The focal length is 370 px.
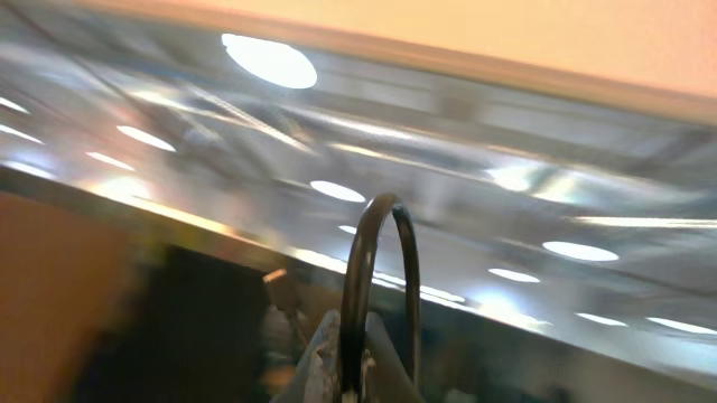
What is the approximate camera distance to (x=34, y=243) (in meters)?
0.690

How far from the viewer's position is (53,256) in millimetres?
714

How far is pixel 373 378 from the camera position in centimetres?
6.1
